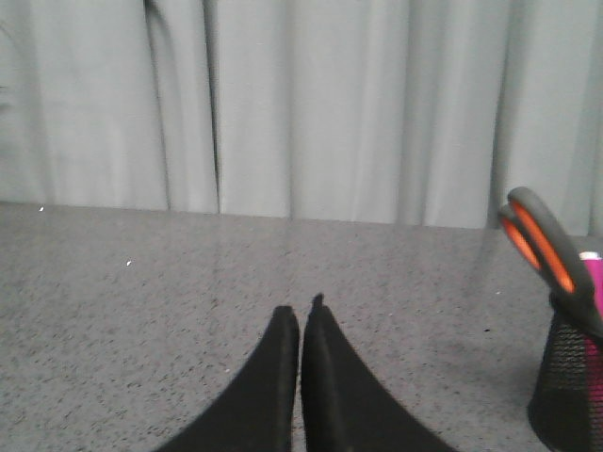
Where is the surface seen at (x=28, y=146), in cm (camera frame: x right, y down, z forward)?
(-37.7, -8.4, 64.6)

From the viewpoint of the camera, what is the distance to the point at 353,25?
60.3 centimetres

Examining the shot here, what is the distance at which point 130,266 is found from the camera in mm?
507

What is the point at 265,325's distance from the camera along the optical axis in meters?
0.418

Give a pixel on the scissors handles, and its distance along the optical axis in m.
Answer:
(545, 249), 0.263 m

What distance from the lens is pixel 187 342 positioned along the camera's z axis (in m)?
0.388

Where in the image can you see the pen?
[593, 273]

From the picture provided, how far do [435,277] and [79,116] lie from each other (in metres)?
0.506

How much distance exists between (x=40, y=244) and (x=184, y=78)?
26.8cm

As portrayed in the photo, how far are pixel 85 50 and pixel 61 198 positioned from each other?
0.697ft

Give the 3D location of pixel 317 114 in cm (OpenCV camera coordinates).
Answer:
(2.2, -13.2, 65.8)

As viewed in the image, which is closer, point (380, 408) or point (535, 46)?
point (380, 408)

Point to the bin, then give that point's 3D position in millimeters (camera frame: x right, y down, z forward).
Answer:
[567,396], at (168, 120, 297)

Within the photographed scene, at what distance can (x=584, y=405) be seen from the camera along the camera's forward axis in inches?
11.30

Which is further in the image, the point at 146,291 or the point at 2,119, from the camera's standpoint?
the point at 2,119

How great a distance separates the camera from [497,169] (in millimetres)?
693

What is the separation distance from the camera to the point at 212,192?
26.47 inches

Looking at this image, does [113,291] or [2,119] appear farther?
[2,119]

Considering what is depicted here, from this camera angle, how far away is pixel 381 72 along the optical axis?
607 millimetres

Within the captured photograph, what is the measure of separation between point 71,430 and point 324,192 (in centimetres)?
46.4
